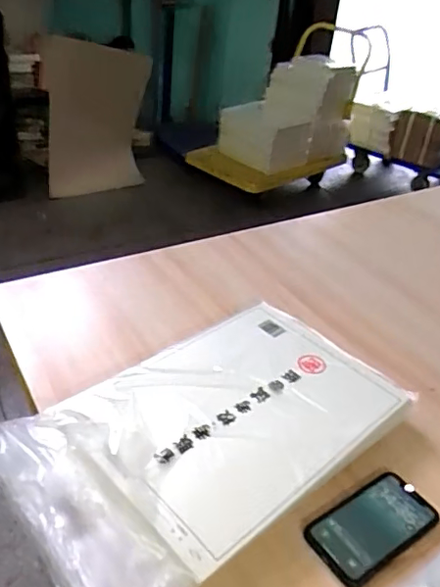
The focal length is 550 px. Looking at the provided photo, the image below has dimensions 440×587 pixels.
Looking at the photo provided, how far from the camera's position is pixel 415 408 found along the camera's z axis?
74.8 cm

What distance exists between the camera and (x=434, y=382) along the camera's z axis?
0.818 m

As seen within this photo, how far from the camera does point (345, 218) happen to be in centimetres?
115.1

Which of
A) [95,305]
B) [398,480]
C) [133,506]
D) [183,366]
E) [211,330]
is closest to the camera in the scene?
[133,506]

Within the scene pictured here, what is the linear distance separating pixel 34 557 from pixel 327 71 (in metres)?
2.427

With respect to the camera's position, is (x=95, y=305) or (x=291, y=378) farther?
(x=95, y=305)

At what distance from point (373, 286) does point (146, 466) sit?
54.1 centimetres

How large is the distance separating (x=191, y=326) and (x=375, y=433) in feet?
1.114

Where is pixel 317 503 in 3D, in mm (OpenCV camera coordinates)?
(109, 238, 629)

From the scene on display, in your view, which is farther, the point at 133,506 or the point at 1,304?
the point at 1,304

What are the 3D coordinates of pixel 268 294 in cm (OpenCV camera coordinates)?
(8.5, 0.2, 96.4)

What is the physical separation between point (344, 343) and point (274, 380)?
0.161 m

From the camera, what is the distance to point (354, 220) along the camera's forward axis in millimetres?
1120

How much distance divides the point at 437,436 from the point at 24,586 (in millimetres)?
1107

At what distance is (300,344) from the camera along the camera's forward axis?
2.644ft

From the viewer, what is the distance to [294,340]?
813mm

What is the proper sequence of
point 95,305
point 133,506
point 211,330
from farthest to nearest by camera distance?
point 95,305, point 211,330, point 133,506

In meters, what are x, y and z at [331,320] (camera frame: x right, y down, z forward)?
(0.184, 0.045, 0.916)

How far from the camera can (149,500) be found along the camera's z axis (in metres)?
0.574

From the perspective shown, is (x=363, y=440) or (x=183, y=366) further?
(x=183, y=366)

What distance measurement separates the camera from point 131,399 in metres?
0.676

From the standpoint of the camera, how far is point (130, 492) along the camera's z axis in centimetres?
57.6

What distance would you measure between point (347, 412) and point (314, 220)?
0.568 metres
